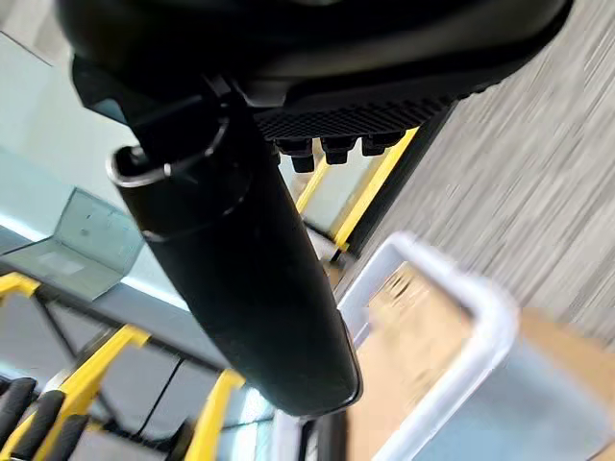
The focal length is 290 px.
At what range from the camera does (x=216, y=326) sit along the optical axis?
0.062 metres

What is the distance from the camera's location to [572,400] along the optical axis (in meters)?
0.323

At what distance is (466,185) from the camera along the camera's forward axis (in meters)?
1.308

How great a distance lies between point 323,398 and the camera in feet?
0.270

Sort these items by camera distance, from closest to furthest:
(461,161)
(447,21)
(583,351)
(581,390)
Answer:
(447,21) → (581,390) → (583,351) → (461,161)

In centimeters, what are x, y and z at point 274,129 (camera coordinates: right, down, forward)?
(-0.8, -2.9, 7.7)

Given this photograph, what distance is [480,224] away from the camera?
1.092 metres

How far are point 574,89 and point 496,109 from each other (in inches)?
16.68

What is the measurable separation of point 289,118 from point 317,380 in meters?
0.067

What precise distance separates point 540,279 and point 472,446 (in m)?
0.674

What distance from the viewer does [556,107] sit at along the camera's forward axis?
3.418 feet

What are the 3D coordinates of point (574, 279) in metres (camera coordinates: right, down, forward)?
(0.637, 0.103, 0.690)

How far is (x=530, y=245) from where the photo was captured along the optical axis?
0.848 m

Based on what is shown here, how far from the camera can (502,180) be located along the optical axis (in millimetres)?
1114

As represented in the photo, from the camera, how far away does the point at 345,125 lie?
0.249 feet

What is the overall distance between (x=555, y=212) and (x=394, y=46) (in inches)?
41.33

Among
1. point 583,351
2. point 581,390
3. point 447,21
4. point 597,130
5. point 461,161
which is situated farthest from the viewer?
point 461,161

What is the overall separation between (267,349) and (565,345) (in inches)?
31.01

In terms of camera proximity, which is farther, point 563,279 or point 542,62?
point 542,62

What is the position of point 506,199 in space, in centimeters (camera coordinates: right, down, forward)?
(71.2, -13.4, 103.5)

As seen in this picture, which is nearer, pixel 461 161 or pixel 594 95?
pixel 594 95

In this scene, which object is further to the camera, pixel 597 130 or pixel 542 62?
pixel 542 62

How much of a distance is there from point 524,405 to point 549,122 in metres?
1.142
